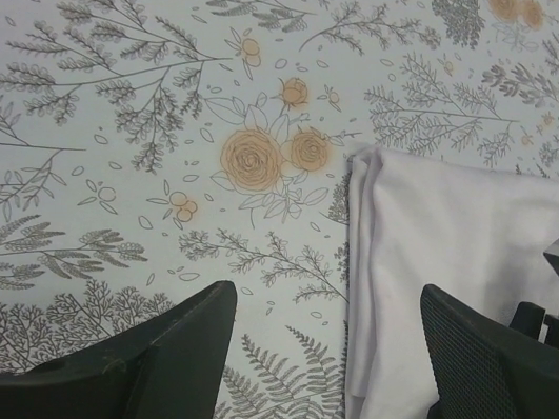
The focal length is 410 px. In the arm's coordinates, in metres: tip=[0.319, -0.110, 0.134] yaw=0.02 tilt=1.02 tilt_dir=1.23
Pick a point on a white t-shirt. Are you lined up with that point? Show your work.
White t-shirt: pixel (452, 254)
Where the gripper would land if lowered straight down: (231, 280)
Gap right in the image ≈ 0.181 m
Gap up in the image ≈ 0.018 m
Image right, in the arm's axes = (cos(yaw), sin(yaw)) = (cos(0.02), sin(0.02)) = (1.000, 0.020)
Image up, in the arm's axes = (-sin(yaw), cos(yaw)) = (-0.020, 1.000)
Move = gap right × image right + gap up × image up = 0.181 × (1.000, 0.020) + 0.018 × (-0.020, 1.000) = (0.181, 0.022) m
Target = tip + move = (0.319, -0.110) + (0.181, 0.022) = (0.500, -0.088) m
Length of the move = √(0.181² + 0.022²) = 0.182 m
Lined up (within 0.02 m)? 0.182 ≥ 0.02, so no
